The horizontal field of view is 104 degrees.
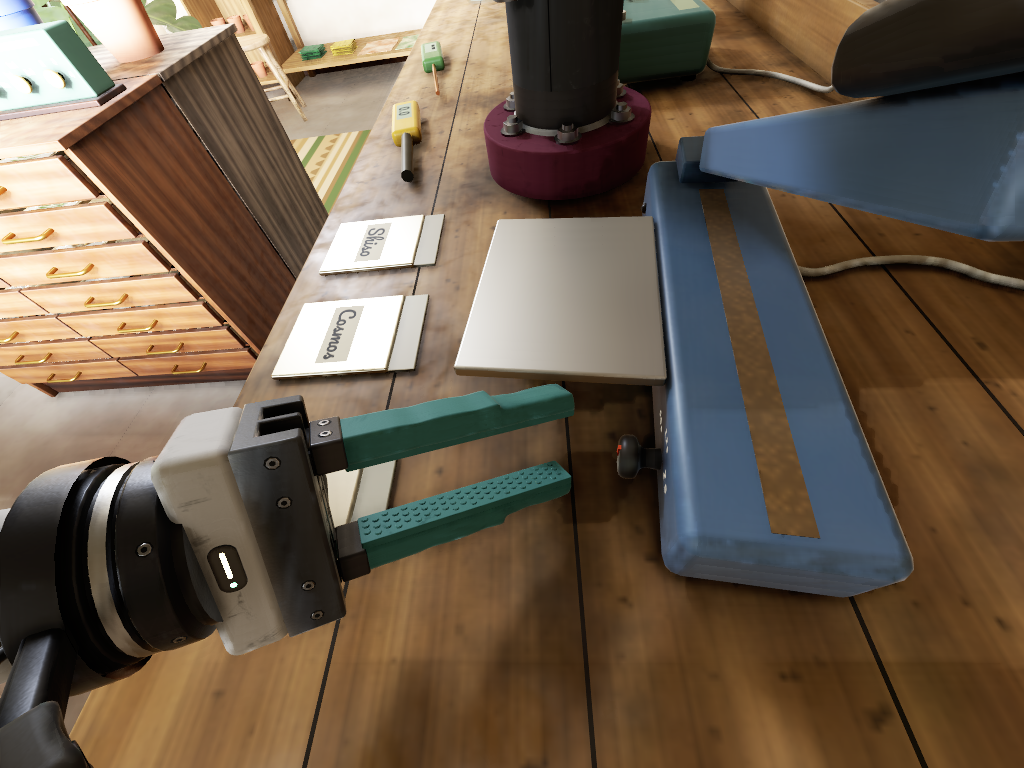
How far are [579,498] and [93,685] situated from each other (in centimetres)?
19.1

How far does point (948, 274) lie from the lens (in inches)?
11.24

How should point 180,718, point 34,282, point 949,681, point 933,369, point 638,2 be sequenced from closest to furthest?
1. point 949,681
2. point 180,718
3. point 933,369
4. point 638,2
5. point 34,282

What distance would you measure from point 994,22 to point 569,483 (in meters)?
0.180

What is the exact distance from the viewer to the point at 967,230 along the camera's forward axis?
2.92 inches

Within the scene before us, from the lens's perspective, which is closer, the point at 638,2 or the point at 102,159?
the point at 638,2

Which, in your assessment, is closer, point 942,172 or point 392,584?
point 942,172

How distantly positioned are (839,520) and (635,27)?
588 mm

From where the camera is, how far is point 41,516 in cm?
10.8

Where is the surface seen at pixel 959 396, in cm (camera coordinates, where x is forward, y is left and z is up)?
(23.1, -25.6, -0.7)

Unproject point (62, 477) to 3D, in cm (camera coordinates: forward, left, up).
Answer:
(11.9, 13.2, -2.8)

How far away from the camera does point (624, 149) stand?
1.233 ft

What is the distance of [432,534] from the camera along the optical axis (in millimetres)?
174

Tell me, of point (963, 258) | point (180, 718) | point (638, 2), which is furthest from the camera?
point (638, 2)

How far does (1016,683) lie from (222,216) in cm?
153.9

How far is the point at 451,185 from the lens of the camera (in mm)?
445

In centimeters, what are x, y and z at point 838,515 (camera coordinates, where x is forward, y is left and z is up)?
(15.1, -12.2, -4.9)

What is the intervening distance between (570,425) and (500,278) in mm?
102

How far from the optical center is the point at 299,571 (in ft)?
0.467

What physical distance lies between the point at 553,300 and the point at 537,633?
17.3 centimetres

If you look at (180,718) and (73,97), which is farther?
(73,97)

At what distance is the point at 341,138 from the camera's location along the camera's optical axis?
8.479 ft

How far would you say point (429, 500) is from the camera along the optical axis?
186 millimetres
